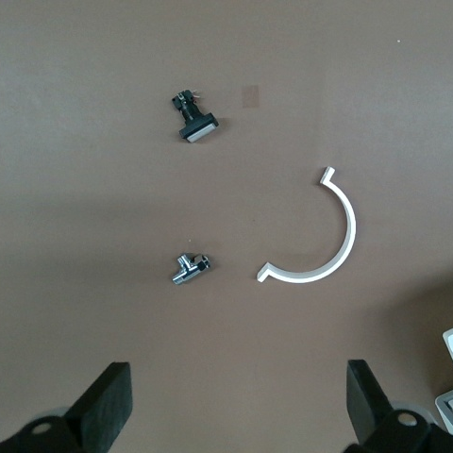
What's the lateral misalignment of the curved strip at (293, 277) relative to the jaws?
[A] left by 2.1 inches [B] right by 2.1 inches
B
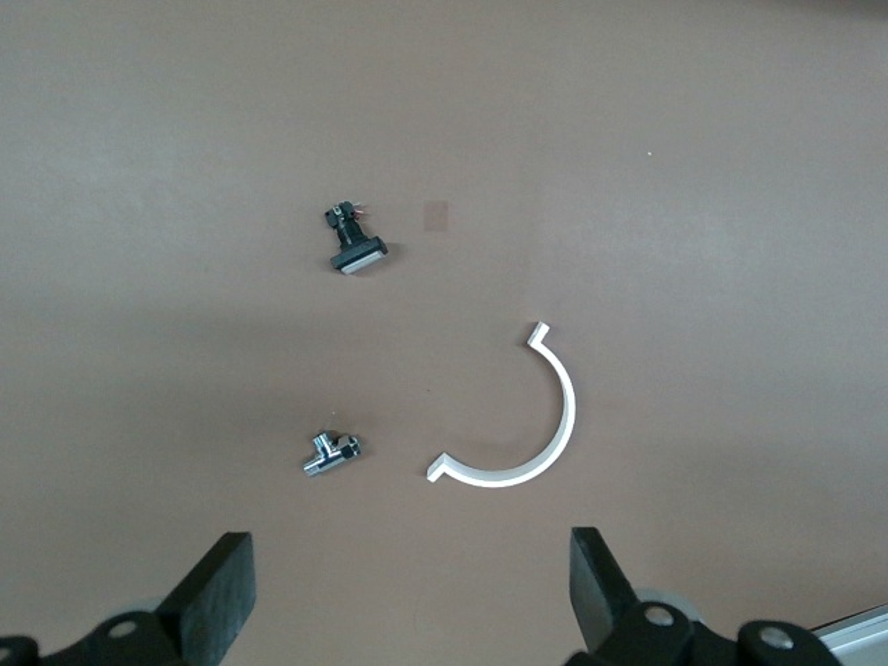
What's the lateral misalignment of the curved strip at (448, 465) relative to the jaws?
right by 0.4 inches
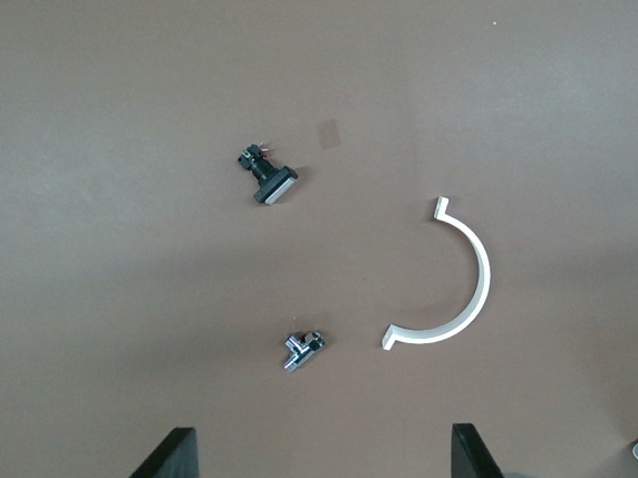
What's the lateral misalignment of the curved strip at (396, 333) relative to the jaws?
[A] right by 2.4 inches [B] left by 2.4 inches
A
